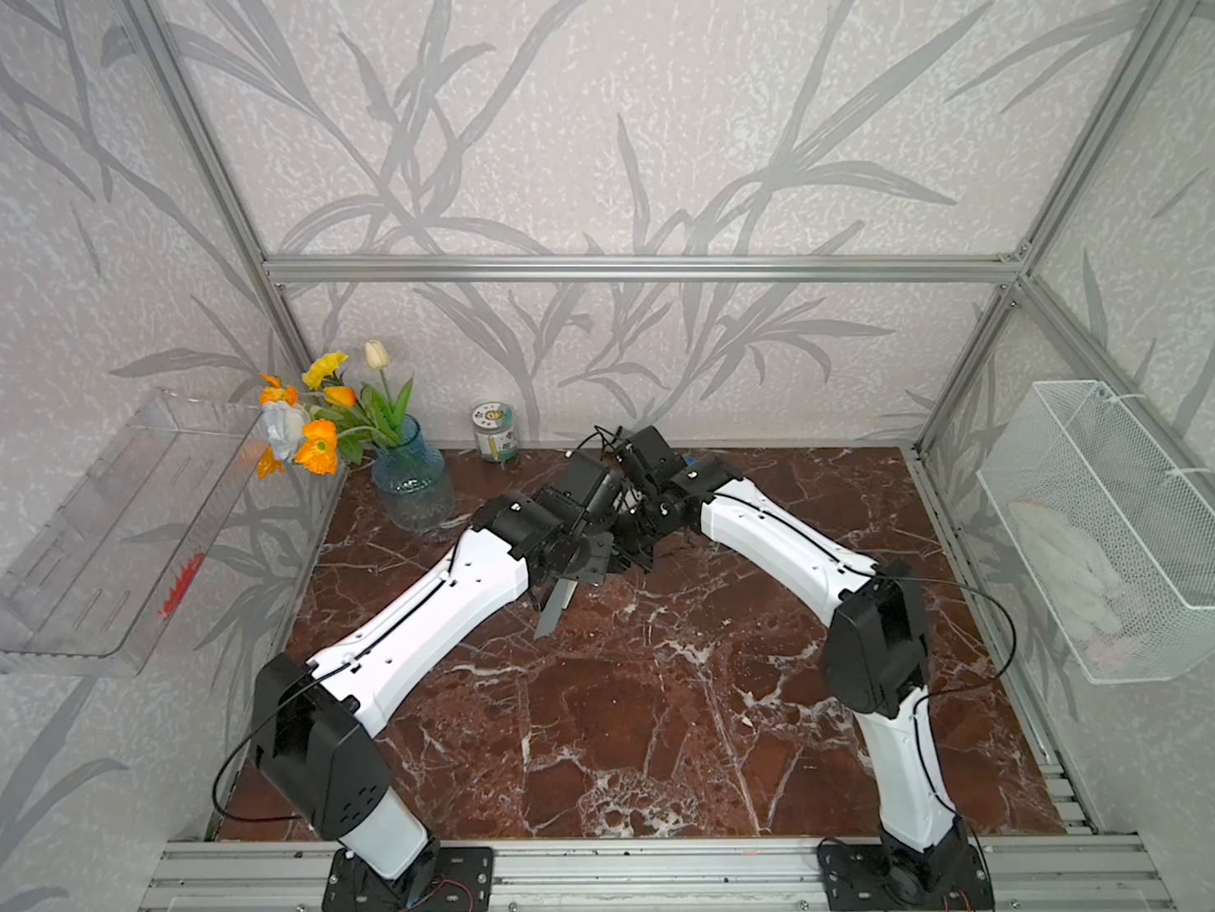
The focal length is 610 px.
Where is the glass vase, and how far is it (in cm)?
(410, 477), 102.1 cm
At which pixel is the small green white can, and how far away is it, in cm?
(497, 438), 116.9 cm
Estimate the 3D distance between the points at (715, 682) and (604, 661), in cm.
17.1
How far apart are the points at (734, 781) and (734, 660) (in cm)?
17.8
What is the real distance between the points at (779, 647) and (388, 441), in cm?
69.8
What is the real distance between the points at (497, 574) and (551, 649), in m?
0.475
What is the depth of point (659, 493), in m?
0.684
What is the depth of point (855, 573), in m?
0.555
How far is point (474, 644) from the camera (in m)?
0.953
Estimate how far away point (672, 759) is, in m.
0.847
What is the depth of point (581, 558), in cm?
64.8
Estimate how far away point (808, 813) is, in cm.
80.4
